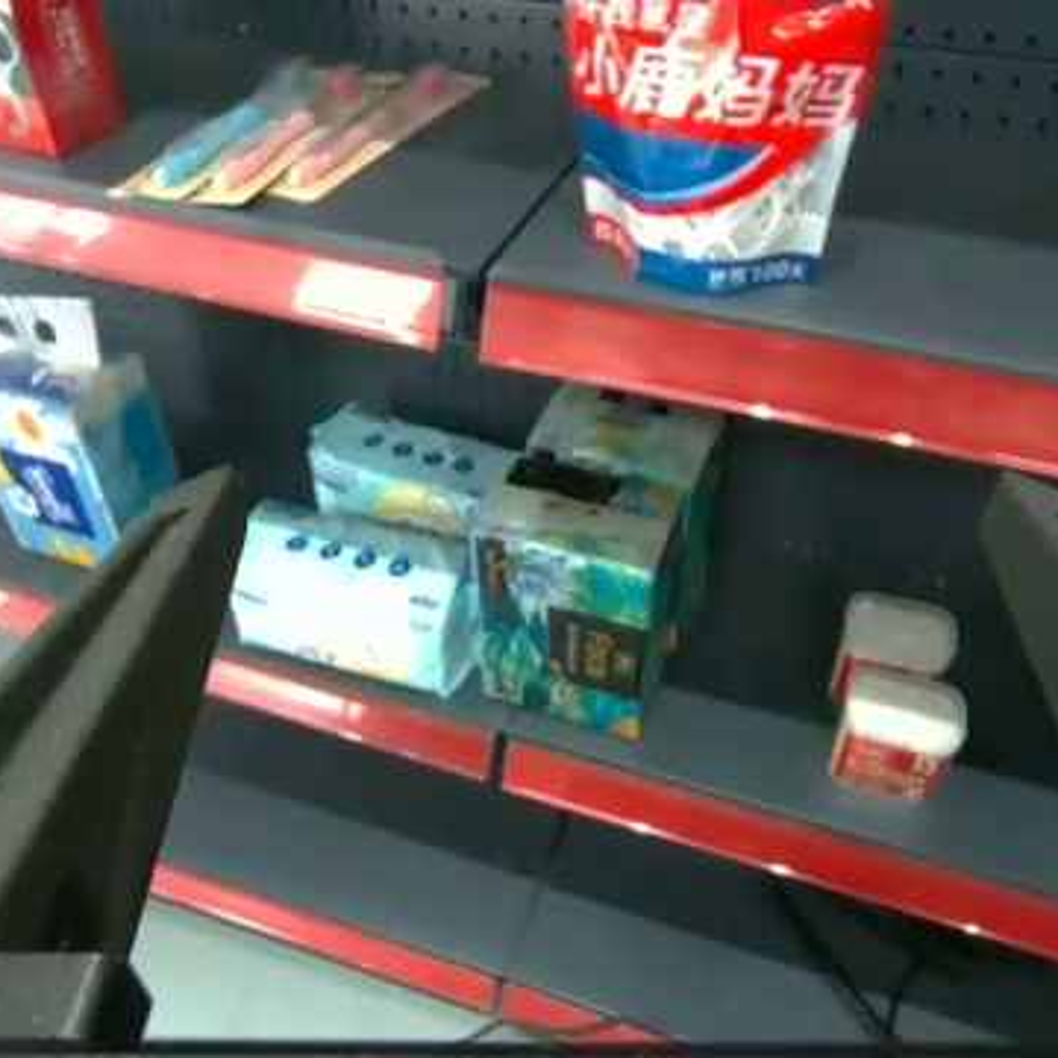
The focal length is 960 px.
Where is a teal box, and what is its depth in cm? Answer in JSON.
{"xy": [351, 598], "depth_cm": 78.2}
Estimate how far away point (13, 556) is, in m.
0.99
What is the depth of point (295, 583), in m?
0.80
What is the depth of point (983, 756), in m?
0.77
